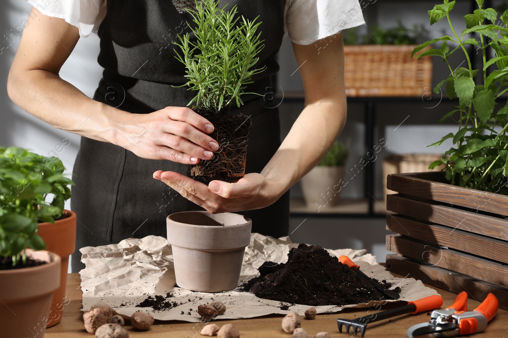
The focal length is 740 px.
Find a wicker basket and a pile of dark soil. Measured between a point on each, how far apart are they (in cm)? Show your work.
Wicker basket: at (386, 71), depth ≈ 240.6 cm
Pile of dark soil: at (312, 280), depth ≈ 106.8 cm
Gap in the image plane ≈ 66.6 cm
Depth gap = 240.6 − 106.8 = 133.8 cm
Straight-line distance = √(gap in the image plane² + depth gap²) = √(66.6² + 133.8²) = 149.5 cm
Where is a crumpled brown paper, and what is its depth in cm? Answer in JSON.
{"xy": [156, 276], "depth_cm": 112.8}
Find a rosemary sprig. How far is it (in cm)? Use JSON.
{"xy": [219, 54], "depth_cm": 115.2}
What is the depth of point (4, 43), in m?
2.476
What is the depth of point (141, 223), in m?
1.448
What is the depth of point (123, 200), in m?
1.455
